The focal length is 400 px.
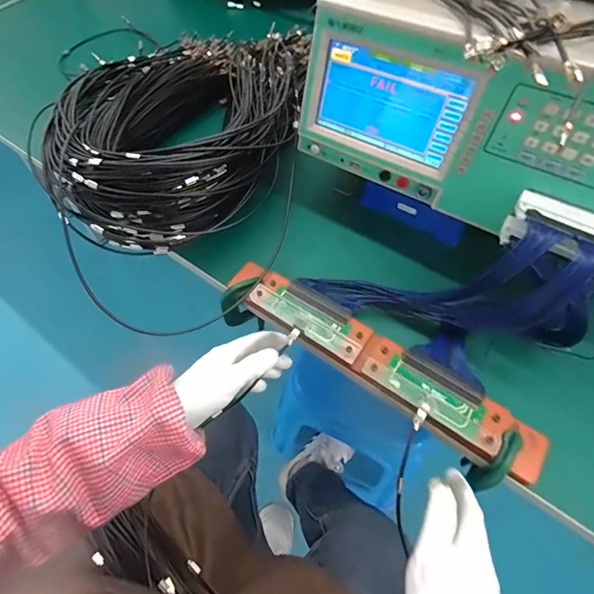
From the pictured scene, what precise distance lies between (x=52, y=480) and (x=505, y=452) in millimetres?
407

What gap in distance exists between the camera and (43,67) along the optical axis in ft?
3.267

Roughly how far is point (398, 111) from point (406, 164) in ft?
0.188

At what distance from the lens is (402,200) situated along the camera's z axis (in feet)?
1.740

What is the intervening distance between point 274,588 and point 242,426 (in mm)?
191

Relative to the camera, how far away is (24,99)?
1090mm

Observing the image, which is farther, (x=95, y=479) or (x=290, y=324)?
(x=290, y=324)

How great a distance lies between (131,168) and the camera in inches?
16.29

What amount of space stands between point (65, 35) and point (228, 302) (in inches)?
40.76

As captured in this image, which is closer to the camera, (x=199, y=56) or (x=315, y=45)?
(x=315, y=45)

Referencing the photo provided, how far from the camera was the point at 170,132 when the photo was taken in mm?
617

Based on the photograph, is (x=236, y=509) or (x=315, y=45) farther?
(x=236, y=509)

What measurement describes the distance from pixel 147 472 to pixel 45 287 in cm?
207.0

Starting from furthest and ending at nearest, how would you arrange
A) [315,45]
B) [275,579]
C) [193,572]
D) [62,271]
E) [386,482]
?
1. [62,271]
2. [386,482]
3. [275,579]
4. [193,572]
5. [315,45]

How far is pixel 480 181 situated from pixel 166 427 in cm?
39.2

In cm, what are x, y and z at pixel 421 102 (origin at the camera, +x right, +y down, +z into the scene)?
(12.6, -19.9, 40.3)

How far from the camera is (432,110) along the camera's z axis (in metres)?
0.403

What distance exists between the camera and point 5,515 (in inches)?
12.76

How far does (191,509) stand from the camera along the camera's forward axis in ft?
1.809

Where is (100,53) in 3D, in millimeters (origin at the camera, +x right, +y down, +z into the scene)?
(-428, -532, 796)

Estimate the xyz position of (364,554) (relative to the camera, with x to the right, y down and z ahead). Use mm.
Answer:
(78, 305, 516)

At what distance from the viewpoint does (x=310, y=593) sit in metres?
0.508

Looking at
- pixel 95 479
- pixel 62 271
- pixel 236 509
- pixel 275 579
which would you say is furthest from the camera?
pixel 62 271
